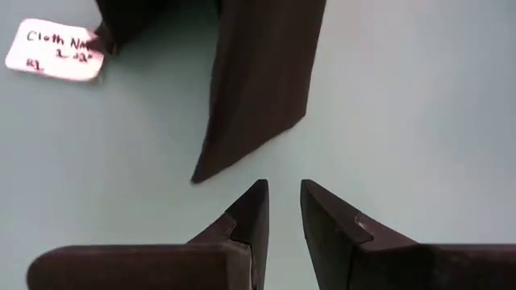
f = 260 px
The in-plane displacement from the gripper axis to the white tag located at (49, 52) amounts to 142 millimetres left and 56 millimetres up.
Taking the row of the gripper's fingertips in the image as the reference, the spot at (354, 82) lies above it.
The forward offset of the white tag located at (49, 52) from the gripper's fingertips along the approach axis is 74 millimetres.
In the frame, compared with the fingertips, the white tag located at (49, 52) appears higher.
